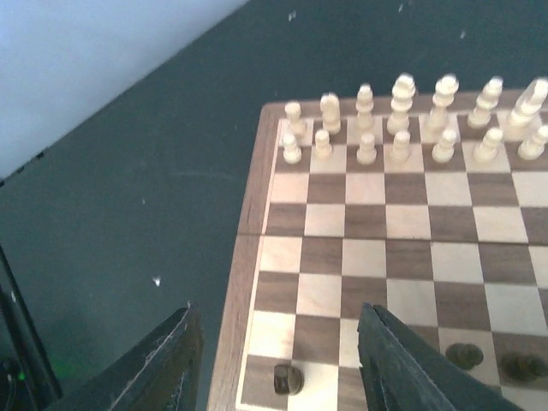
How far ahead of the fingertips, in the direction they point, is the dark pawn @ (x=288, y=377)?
2.2 inches.
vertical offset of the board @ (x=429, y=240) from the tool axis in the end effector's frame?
2.1 inches down.
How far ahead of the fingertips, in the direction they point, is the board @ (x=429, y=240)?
5.3 inches.
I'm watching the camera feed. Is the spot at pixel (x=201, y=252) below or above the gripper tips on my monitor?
Above.
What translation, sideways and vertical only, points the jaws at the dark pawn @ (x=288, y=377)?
0.2 inches right, then 3.8 inches down.
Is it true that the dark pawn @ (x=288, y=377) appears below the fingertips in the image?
Yes.
